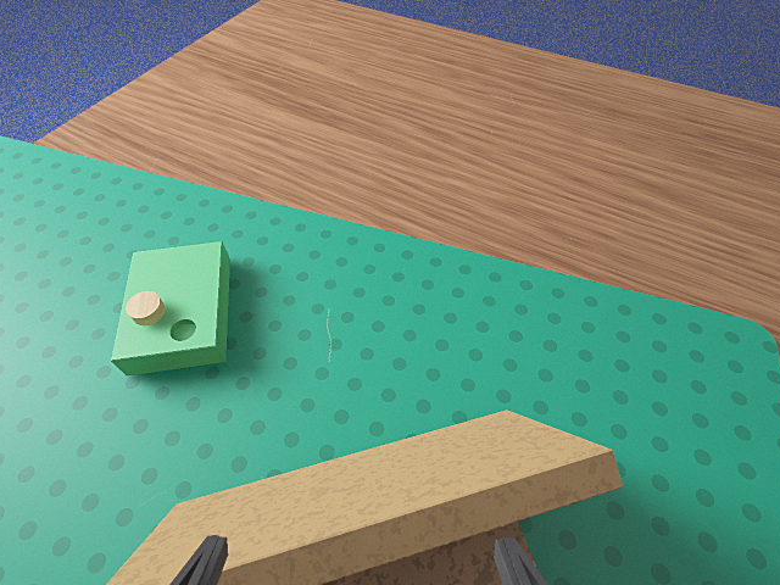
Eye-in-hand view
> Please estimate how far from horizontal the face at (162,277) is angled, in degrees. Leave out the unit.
0
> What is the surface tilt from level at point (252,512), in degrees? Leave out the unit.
59
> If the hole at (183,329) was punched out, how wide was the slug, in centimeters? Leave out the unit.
1.2
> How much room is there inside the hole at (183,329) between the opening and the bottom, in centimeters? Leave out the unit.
0.4
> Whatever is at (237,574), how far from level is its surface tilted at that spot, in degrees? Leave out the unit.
30
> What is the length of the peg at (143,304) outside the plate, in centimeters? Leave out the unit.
0.7
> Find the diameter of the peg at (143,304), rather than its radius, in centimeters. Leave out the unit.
1.6
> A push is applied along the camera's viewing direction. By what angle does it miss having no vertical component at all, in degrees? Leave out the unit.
54
